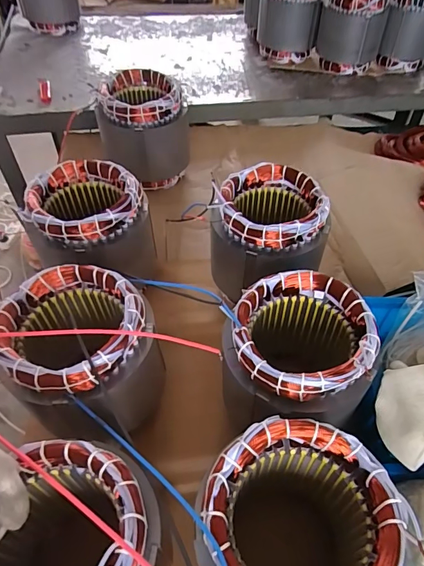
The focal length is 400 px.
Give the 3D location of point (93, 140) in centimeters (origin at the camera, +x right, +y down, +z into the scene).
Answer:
(-26.0, -31.1, 93.1)

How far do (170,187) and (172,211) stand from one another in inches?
3.80

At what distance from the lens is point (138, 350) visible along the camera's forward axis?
40.5 cm

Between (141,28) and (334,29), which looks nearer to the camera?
(334,29)

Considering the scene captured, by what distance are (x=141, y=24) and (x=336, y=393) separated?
4.513 ft

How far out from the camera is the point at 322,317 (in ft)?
1.434

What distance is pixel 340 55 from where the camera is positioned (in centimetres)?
110.7

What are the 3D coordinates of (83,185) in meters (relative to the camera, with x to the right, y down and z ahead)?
(-0.179, -0.136, 0.589)

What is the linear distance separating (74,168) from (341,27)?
0.874 meters

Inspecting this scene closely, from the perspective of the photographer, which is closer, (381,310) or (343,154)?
(381,310)

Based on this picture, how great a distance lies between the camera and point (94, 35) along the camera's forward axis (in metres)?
1.256

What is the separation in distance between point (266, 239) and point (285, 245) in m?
0.026

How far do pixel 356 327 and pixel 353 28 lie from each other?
3.151 feet

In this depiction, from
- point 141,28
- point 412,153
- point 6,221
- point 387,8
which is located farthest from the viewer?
point 6,221

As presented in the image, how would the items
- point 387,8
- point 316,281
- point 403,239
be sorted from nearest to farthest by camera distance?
point 316,281
point 403,239
point 387,8

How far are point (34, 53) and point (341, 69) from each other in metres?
0.824

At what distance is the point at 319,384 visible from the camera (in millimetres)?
333

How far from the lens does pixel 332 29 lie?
1.090m

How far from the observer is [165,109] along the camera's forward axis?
699 millimetres

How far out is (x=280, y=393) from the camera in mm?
348

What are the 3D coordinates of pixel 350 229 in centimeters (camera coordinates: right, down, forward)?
(23.1, -8.7, 65.8)

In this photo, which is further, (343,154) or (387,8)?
(387,8)

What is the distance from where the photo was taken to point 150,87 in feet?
2.555
